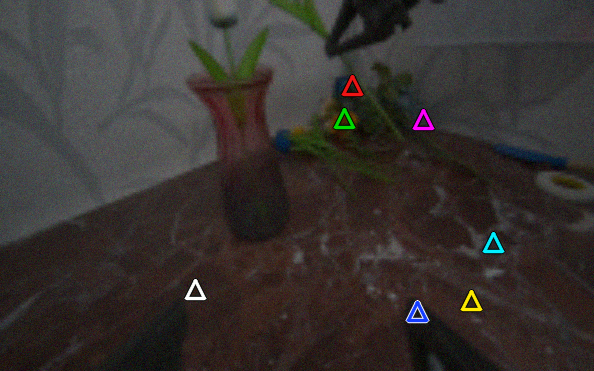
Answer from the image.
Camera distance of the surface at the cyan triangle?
307mm.

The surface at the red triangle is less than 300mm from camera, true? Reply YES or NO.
NO.

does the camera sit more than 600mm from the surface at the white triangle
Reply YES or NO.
NO.

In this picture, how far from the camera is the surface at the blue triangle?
84mm.

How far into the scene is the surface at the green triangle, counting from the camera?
596mm.

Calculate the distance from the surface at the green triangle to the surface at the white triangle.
505mm.

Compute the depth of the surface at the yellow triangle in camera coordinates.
248mm.

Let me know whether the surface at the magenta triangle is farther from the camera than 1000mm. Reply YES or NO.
NO.

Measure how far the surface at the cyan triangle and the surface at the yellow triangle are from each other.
108mm.

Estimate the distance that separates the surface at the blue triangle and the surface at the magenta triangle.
745mm.

